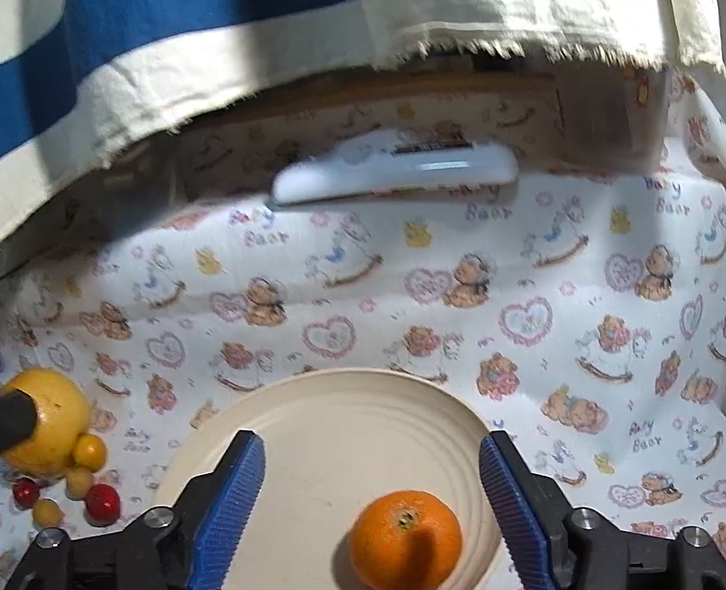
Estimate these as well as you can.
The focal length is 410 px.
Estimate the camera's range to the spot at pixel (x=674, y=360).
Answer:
~22.1 centimetres
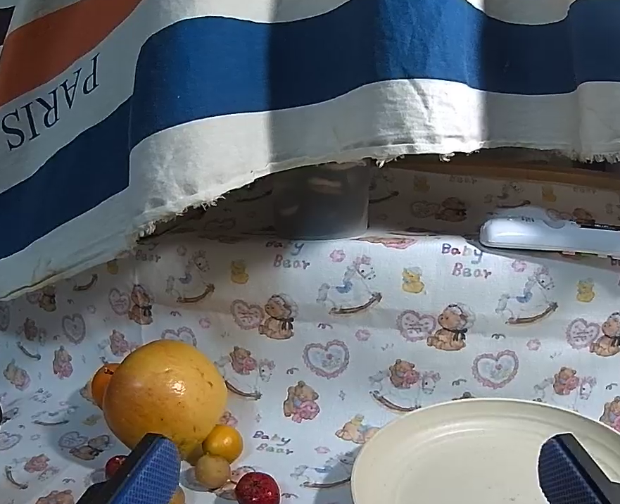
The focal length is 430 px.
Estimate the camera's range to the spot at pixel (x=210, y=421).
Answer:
~26.6 centimetres
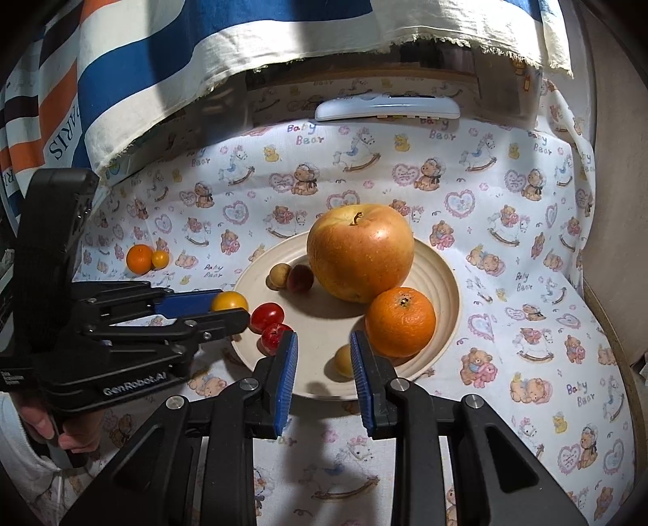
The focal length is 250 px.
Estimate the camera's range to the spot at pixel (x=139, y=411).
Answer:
~15.0 centimetres
